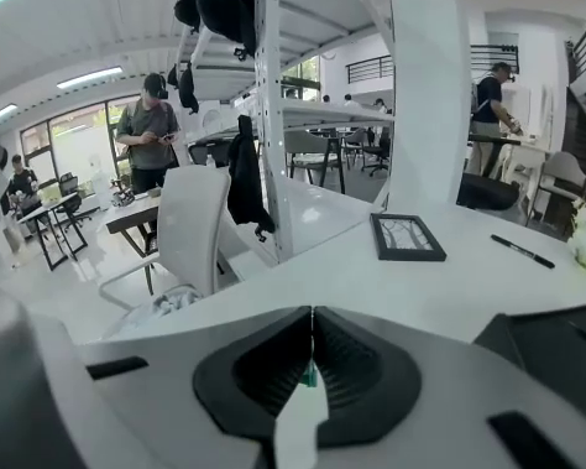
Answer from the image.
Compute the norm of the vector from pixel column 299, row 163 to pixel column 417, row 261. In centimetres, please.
143.9

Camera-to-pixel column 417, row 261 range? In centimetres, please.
25.7

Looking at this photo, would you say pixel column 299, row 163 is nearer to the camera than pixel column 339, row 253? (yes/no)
No

